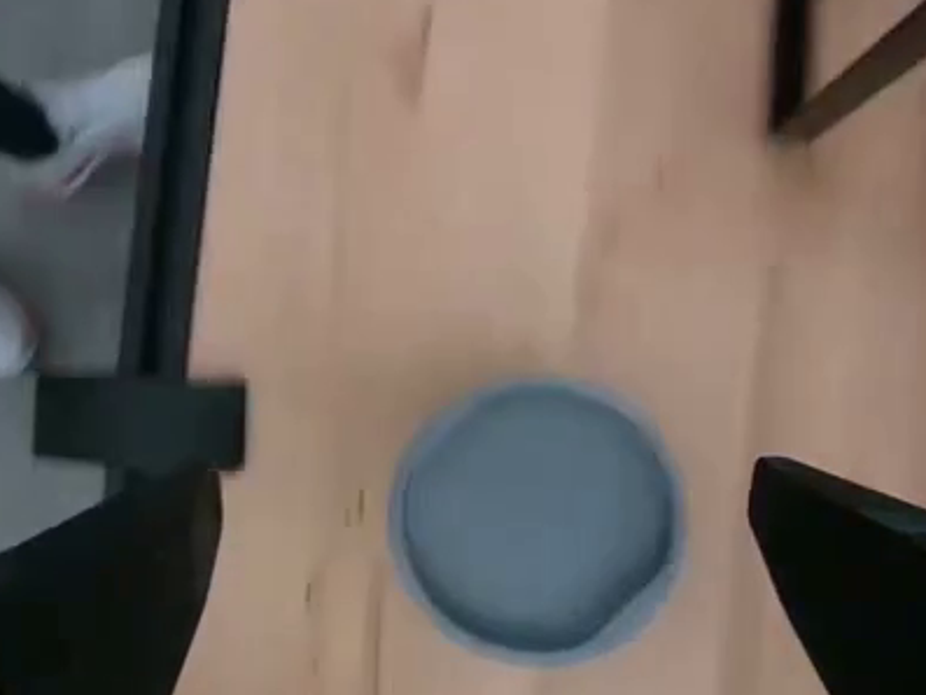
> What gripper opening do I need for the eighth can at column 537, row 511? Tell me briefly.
For the eighth can at column 537, row 511, the width is 0.064 m.
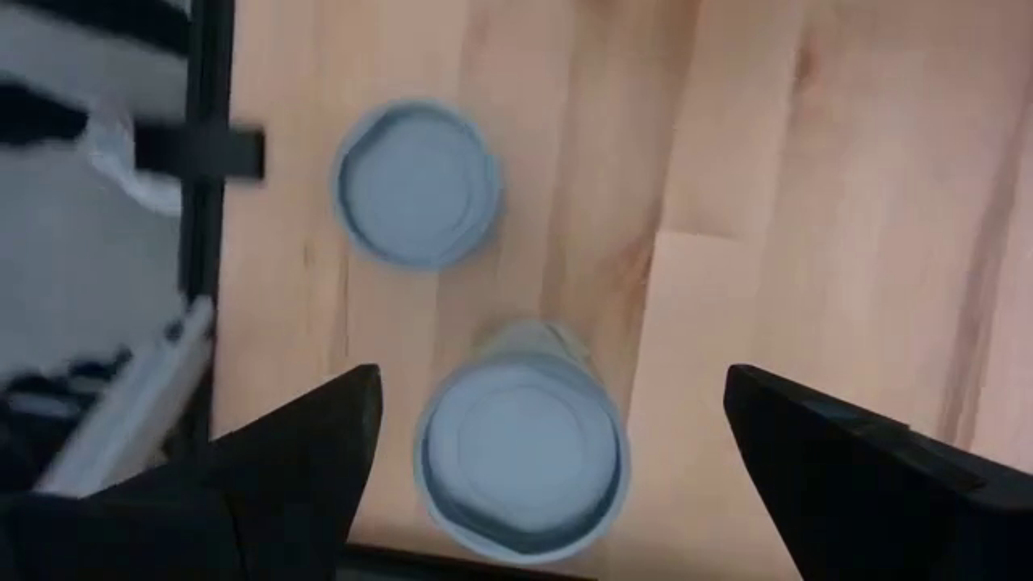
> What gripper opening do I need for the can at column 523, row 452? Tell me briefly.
For the can at column 523, row 452, the width is 0.062 m.
